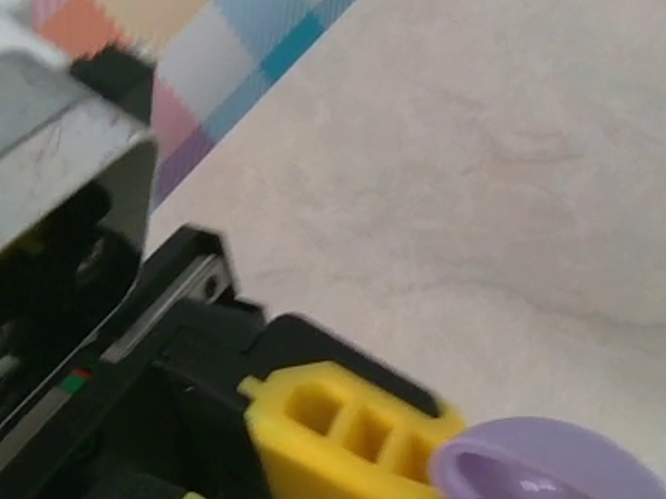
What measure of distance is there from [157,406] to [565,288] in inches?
14.22

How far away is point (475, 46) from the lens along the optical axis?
619 millimetres

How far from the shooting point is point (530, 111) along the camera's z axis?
1.804 feet

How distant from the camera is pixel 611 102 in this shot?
20.43 inches

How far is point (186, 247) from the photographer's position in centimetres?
16.7

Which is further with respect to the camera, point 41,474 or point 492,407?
point 492,407

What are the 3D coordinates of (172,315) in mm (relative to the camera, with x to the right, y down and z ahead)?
(-32, 13, 146)

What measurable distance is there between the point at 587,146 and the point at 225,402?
437 millimetres

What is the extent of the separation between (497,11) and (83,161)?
602mm

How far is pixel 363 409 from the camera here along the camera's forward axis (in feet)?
0.453

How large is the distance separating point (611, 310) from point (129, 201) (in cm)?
38.7

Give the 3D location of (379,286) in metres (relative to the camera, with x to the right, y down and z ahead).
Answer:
(0.035, 0.027, 0.522)

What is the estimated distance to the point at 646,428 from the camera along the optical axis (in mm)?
384

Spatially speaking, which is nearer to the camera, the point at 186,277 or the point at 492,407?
the point at 186,277

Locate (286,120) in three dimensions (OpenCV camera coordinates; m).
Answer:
(-0.042, -0.119, 0.678)

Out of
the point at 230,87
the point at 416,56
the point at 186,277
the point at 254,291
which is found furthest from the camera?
the point at 230,87

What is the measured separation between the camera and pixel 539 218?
49.2cm

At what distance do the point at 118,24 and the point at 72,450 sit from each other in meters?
0.605

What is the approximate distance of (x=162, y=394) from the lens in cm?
14.4

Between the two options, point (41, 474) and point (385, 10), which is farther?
point (385, 10)

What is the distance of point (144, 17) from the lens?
67.6 cm

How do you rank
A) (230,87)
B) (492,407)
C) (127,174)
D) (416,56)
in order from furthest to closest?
(230,87) > (416,56) > (492,407) > (127,174)

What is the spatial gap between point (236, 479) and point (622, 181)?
1.323ft
